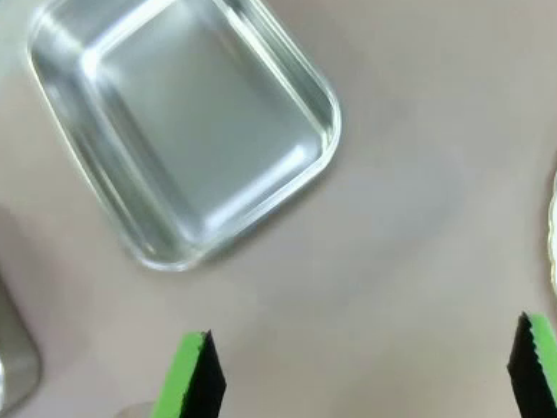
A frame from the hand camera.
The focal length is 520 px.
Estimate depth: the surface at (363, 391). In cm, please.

Around 28.2 cm

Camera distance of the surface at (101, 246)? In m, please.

Around 0.319 m

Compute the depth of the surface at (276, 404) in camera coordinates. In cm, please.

Around 29.0 cm

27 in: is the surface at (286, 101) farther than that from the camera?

No

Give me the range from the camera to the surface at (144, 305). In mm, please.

Around 310 mm

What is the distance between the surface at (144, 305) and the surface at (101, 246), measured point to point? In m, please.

Around 0.047 m

